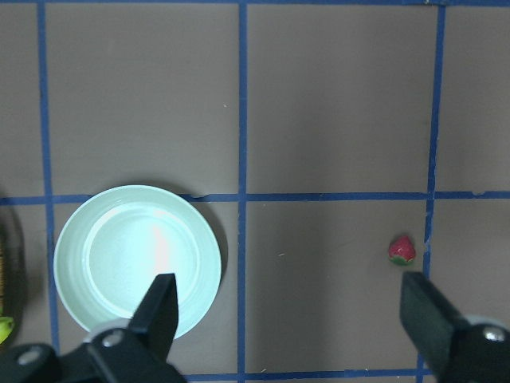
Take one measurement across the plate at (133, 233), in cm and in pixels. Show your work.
Actual size ≈ 19.6 cm
Edge pixels: (55, 253), (220, 265)
Size in the image = √((220 - 55)² + (265 - 253)²) = 165 px
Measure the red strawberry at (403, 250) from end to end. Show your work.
Actual size ≈ 3.3 cm
Edge pixels: (389, 258), (413, 246)
Size in the image = √((413 - 389)² + (258 - 246)²) = 27 px
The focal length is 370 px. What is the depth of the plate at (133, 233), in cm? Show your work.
Distance = focal length · actual size / size in the image = 370 · 19.6 / 165 = 44.0 cm
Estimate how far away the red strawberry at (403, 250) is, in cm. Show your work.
Distance = focal length · actual size / size in the image = 370 · 3.3 / 27 = 45.2 cm
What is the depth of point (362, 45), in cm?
45.4
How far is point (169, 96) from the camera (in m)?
0.453
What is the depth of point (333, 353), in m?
0.492
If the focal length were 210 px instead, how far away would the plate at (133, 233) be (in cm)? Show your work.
Distance = focal length · actual size / size in the image = 210 · 19.6 / 165 = 24.9 cm
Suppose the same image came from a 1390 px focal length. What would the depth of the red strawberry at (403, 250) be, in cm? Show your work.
Distance = focal length · actual size / size in the image = 1390 · 3.3 / 27 = 169.9 cm
